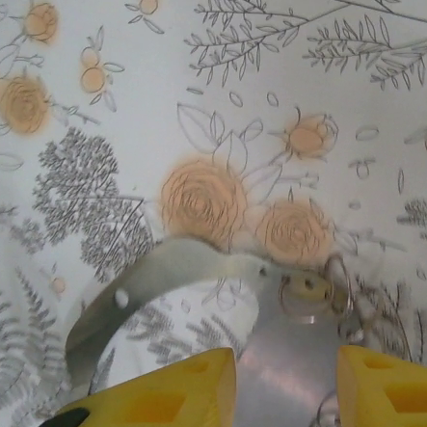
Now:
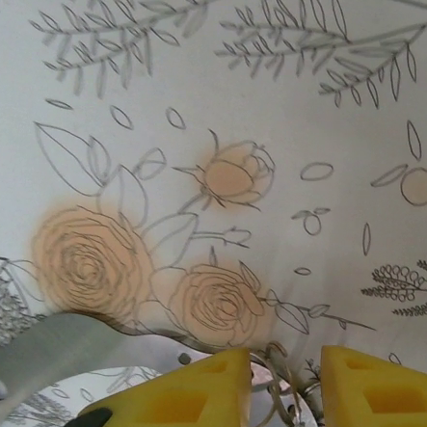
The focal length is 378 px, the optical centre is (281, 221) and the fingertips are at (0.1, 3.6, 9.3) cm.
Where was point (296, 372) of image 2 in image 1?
[348, 282]
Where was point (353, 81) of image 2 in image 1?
[393, 73]
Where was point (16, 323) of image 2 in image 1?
[141, 248]
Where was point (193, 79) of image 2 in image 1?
[286, 73]
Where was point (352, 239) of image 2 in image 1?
[390, 181]
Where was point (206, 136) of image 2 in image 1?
[292, 110]
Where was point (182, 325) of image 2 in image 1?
[264, 247]
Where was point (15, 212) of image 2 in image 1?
[154, 166]
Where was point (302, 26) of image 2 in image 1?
[360, 39]
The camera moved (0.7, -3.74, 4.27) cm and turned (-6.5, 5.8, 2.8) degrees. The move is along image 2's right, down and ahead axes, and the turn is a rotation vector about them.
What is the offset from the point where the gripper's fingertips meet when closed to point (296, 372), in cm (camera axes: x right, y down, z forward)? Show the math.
Match in image 1: (348, 282)
Lens distortion: small
With the camera's turn undone = (348, 282) rotated by (6.5, -5.8, -2.8) degrees = (310, 236)
Shift in y = 236 - 372 = -136 px
Pixels from centre = 236 - 221 = 15 px
Depth = (focal length × move down - pixels from centre × move ahead) / shift = (378 × (-3.74) - 15 × 4.27) / (-136) = (-1413.72 - 64.05) / (-136) = -1477.77 / (-136) = 10.9 cm
Right of the camera = (x - centre x) × depth / focal length = (296 - 281) × 10.9 / 378 = 0.4 cm
Down from the camera = (y - centre y) × depth / focal length = (372 - 221) × 10.9 / 378 = 4.4 cm
Offset = (right, down, depth) - fingertips = (0.4, 4.4, 10.9) - (0.1, 3.6, 9.3) = (0.3, 0.8, 1.6) cm
Would the fingertips close on that exact spot? maybe
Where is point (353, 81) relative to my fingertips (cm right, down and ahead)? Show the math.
Match in image 1: (393, 73)
Lens distortion: small
With the camera's turn undone = (393, 73) rotated by (6.5, -5.8, -2.8) degrees = (349, 21)
Shift in y = 21 - 81 = -60 px
Pixels from centre = 21 - 221 = -200 px
Depth = (focal length × move down - pixels from centre × move ahead) / shift = (378 × (-3.74) - (-200) × 4.27) / (-60) = (-1413.72 - (-854)) / (-60) = -559.72 / (-60) = 9.3 cm
Right of the camera = (x - centre x) × depth / focal length = (353 - 281) × 9.3 / 378 = 1.8 cm
Down from the camera = (y - centre y) × depth / focal length = (81 - 221) × 9.3 / 378 = -3.4 cm
Offset = (right, down, depth) - fingertips = (1.8, -3.4, 9.3) - (0.1, 3.6, 9.3) = (1.7, -7.0, 0.0) cm
Would the fingertips close on that exact spot? no
